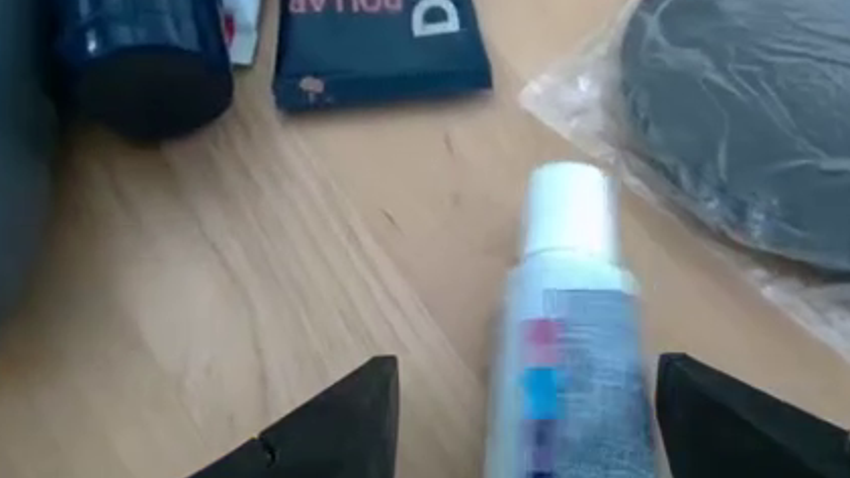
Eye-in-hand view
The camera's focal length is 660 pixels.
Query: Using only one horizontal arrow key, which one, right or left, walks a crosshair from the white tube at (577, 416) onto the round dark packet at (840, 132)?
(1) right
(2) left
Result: (1) right
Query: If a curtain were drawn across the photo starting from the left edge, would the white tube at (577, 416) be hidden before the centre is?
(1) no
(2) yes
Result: (1) no
